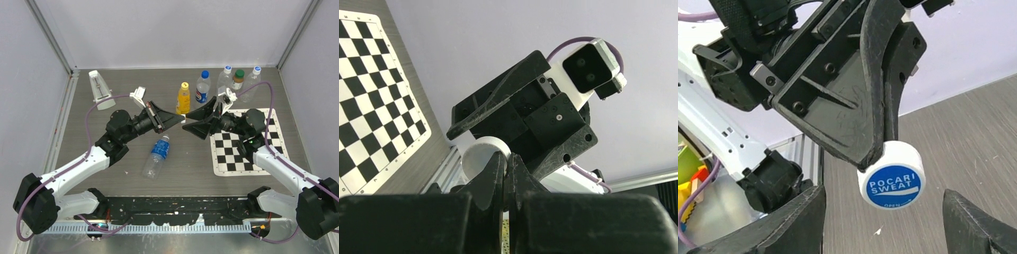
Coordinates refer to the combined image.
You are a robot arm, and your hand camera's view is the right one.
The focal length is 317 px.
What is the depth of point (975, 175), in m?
0.549
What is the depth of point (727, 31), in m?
0.255
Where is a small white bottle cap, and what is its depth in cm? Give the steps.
Pixel: (893, 176)
Edges: (869, 203), (918, 152)
Span in the image = √((918 - 869)² + (203 - 152)²) = 71 px
True span ≈ 3.3 cm
Distance from the camera = focal length × true span / span in the image = 317 × 3.3 / 71 = 14.7 cm
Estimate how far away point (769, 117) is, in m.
0.808
